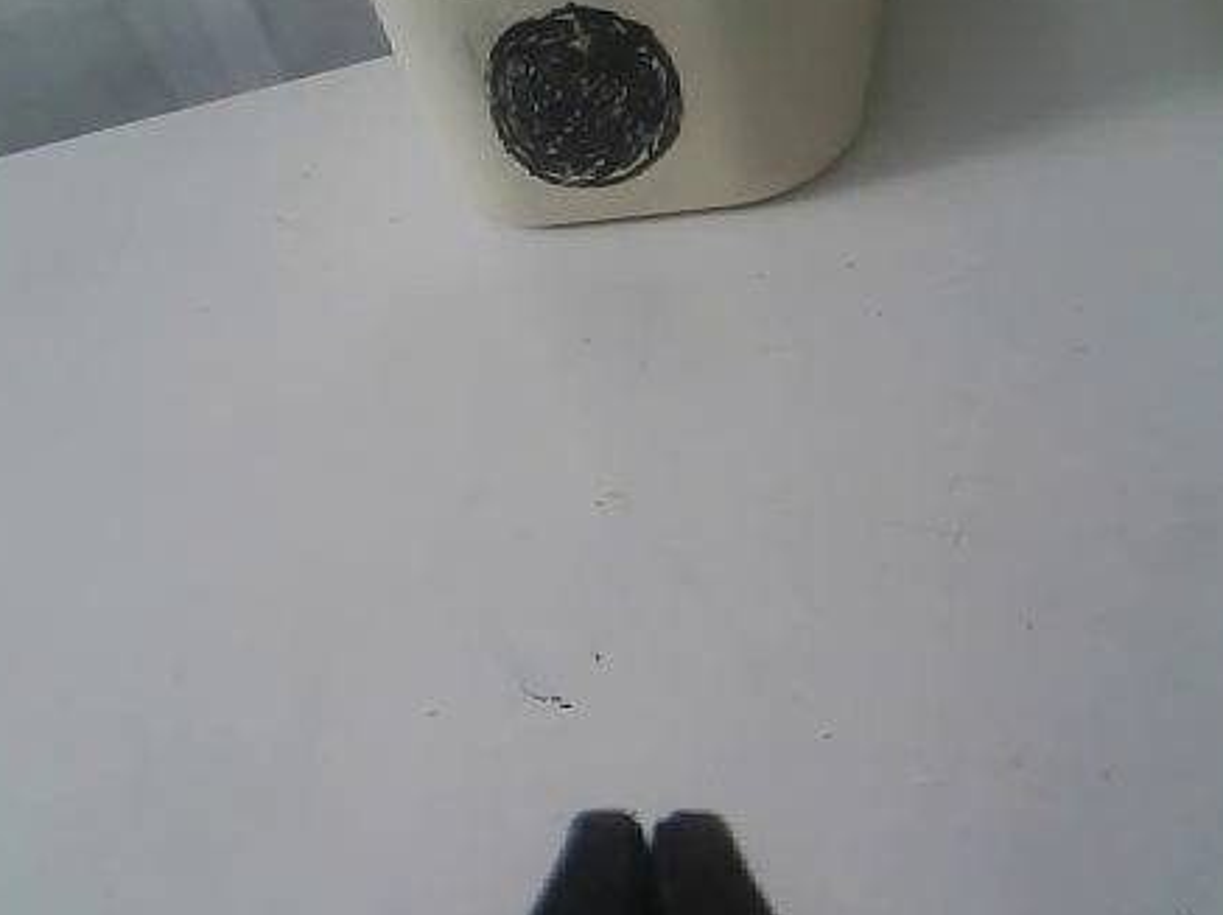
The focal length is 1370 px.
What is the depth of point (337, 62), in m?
0.75
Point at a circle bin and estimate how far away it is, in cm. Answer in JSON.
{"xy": [608, 76], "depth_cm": 45.1}
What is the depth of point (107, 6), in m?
0.73
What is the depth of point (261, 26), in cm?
73.2
